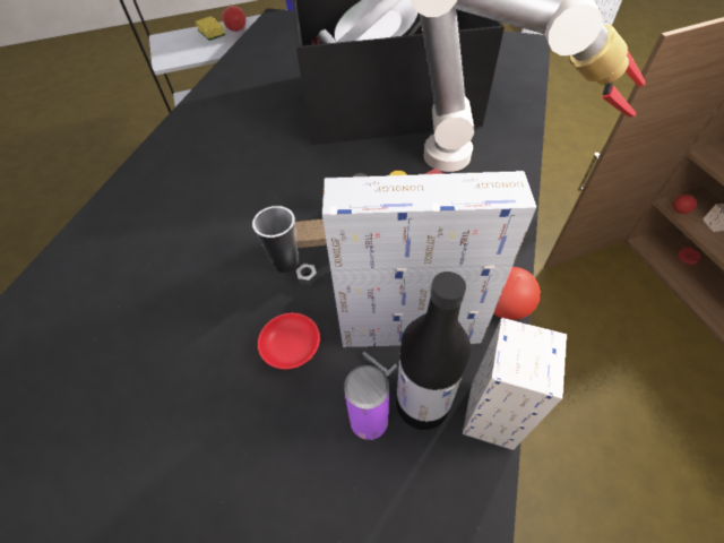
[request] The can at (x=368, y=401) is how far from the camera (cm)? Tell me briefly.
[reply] Its depth is about 49.1 centimetres.
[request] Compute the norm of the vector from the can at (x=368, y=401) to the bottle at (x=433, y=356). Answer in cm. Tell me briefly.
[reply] My estimate is 10.4 centimetres.
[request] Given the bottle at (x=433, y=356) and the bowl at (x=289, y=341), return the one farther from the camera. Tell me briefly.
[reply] That would be the bowl.
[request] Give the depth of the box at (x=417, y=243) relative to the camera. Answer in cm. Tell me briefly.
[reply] Maybe 47.8 centimetres.
